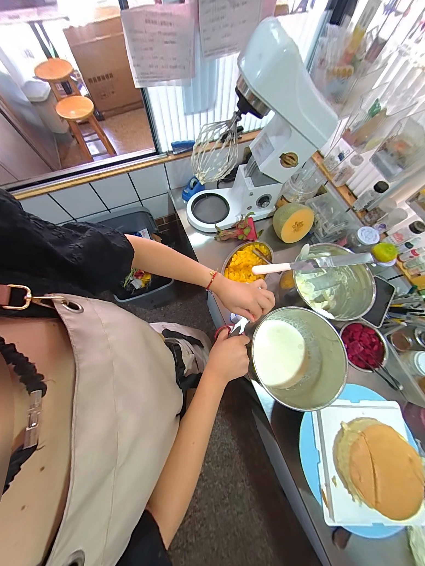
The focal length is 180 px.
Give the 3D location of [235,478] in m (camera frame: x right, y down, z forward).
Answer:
(0.143, 1.233, 1.141)

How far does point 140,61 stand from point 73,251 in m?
0.615

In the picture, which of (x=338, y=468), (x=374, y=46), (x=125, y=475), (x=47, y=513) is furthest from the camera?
(x=374, y=46)

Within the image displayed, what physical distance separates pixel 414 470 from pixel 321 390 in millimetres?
225

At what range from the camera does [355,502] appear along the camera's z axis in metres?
0.394

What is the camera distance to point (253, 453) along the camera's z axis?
116.8 centimetres

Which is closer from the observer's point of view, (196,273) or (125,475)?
(125,475)

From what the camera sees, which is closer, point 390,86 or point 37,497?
point 37,497

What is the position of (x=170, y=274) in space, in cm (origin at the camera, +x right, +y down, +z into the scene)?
(-9.8, -2.1, 42.5)

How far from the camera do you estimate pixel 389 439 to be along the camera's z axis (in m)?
0.402

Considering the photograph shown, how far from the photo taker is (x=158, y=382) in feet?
0.873

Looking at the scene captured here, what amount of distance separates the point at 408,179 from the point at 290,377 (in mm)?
714

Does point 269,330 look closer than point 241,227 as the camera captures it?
Yes

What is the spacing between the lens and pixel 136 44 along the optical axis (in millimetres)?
474

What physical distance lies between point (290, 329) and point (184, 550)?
4.961 feet

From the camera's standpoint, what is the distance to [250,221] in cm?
71.0

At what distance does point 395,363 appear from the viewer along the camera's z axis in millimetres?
578

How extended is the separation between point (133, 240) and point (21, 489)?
34.2 centimetres

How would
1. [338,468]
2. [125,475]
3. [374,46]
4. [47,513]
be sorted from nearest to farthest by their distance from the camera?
[47,513] → [125,475] → [338,468] → [374,46]

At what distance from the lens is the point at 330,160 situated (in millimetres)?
719

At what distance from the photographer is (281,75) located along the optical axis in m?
0.389

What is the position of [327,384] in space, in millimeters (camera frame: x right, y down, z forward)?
(284, 250, 447)

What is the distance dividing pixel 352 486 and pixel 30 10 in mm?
3319
